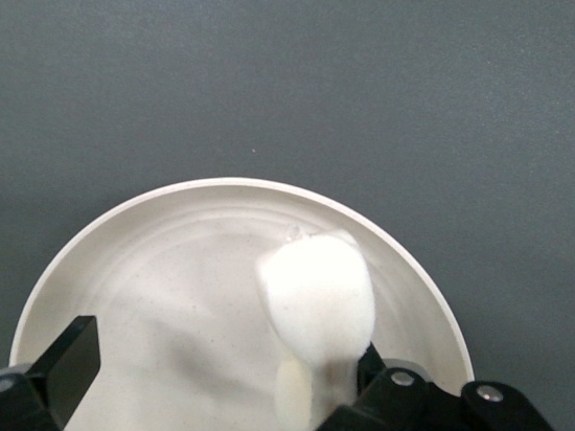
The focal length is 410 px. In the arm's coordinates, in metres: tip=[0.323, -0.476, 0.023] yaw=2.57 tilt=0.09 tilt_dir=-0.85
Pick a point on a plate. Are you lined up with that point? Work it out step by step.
Plate: pixel (157, 267)
Where the gripper would land: (226, 316)
Offset right in the image ≈ -0.032 m
Offset up in the image ≈ 0.024 m
Image right, in the arm's axes = (cos(yaw), sin(yaw)) = (cos(2.57), sin(2.57)) = (-0.841, 0.541)
Image up, in the arm's axes = (-sin(yaw), cos(yaw)) = (-0.541, -0.841)
Move = offset right × image right + offset up × image up = -0.032 × (-0.841, 0.541) + 0.024 × (-0.541, -0.841) = (0.014, -0.037) m
New position = tip + move = (0.323, -0.476) + (0.014, -0.037) = (0.337, -0.513) m
Distance to move = √(0.014² + (-0.037)²) = 0.040 m
Lined up (within 0.02 m)? 0.040 ≥ 0.02, so no
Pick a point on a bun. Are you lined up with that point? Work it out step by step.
Bun: pixel (317, 299)
Where the gripper would land: (226, 316)
Offset right in the image ≈ 0.037 m
Offset up in the image ≈ 0.025 m
Image right, in the arm's axes = (cos(yaw), sin(yaw)) = (cos(2.57), sin(2.57)) = (-0.841, 0.541)
Image up, in the arm's axes = (-sin(yaw), cos(yaw)) = (-0.541, -0.841)
Move = offset right × image right + offset up × image up = 0.037 × (-0.841, 0.541) + 0.025 × (-0.541, -0.841) = (-0.045, -0.001) m
New position = tip + move = (0.323, -0.476) + (-0.045, -0.001) = (0.278, -0.477) m
Distance to move = √((-0.045)² + (-0.001)²) = 0.045 m
Lined up (within 0.02 m)? 0.045 ≥ 0.02, so no
